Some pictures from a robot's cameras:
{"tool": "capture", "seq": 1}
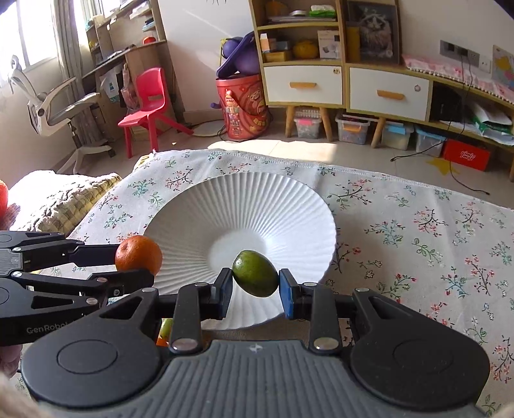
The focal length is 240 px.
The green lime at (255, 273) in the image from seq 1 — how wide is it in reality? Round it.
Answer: 3 cm
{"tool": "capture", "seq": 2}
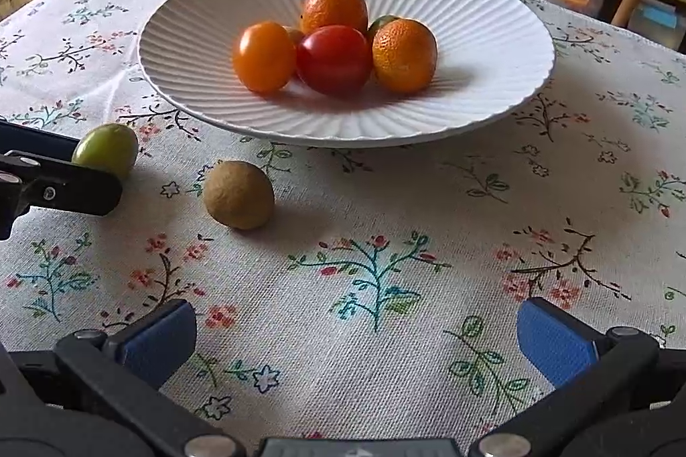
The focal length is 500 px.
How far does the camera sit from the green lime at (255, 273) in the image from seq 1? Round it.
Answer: 13 cm
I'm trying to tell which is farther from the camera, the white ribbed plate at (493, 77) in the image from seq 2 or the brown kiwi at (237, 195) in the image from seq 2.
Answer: The white ribbed plate
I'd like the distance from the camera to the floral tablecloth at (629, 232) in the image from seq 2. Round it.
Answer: 20 cm
